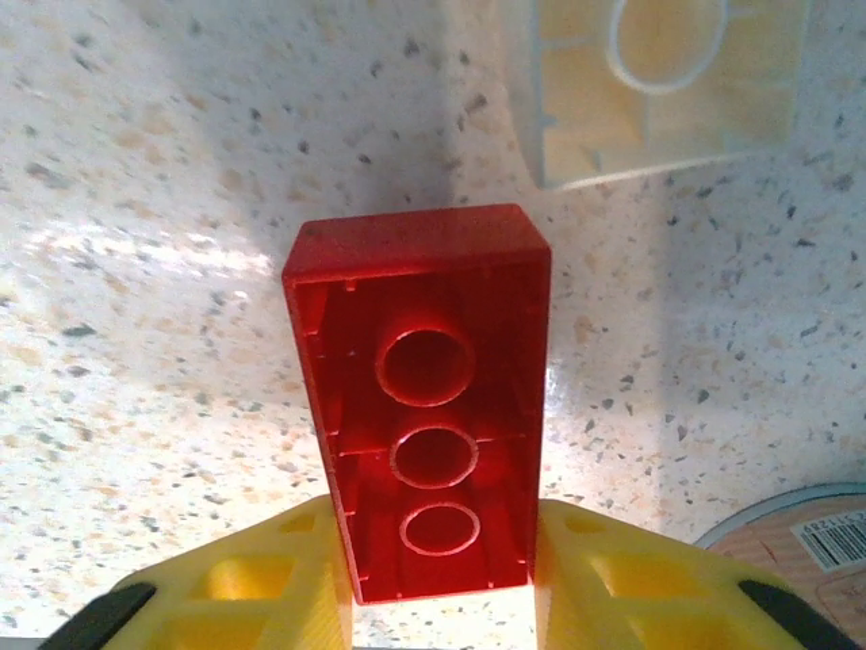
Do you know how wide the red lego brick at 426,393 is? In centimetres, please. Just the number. 3.1
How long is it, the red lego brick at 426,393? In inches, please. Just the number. 2.4
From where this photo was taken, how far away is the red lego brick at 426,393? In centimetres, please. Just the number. 7.0
